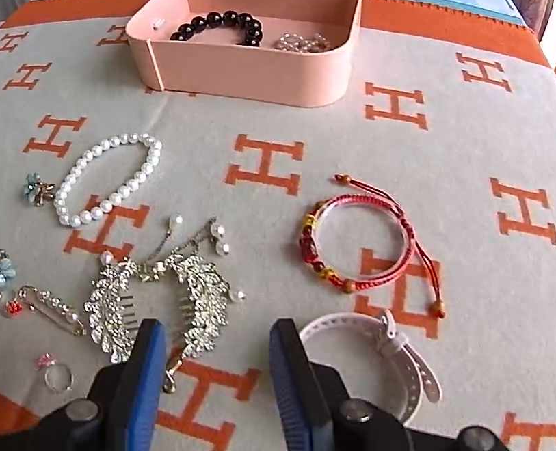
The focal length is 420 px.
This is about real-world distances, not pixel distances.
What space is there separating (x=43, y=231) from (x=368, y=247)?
20.3 cm

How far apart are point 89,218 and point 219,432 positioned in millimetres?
152

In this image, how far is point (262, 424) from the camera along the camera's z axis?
17.9cm

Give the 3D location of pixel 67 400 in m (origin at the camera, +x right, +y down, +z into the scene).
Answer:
(-0.105, 0.092, 0.182)

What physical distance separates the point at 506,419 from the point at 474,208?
0.128 m

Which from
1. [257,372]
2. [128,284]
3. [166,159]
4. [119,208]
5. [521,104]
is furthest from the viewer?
[521,104]

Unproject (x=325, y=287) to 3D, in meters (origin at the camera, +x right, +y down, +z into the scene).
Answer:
(0.025, 0.032, 0.218)

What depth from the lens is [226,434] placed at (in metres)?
0.176

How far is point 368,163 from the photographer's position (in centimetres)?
26.4

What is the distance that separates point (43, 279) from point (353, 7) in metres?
0.325

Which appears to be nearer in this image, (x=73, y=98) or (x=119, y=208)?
(x=119, y=208)

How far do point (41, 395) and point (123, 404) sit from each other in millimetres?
149

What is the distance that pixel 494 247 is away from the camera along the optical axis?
0.227 meters

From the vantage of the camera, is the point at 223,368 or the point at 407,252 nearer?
the point at 223,368

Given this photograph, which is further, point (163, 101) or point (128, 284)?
point (163, 101)

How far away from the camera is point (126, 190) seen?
0.828 ft

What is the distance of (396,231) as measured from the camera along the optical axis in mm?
236

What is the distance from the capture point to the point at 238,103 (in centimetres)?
30.1

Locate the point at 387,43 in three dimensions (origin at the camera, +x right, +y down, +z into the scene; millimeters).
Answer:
(103, -162, 344)

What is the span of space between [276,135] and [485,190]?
145mm

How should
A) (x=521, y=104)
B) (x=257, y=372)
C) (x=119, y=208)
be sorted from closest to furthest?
(x=257, y=372)
(x=119, y=208)
(x=521, y=104)

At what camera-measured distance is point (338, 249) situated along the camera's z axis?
9.07 inches

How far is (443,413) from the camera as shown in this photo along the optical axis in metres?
0.178
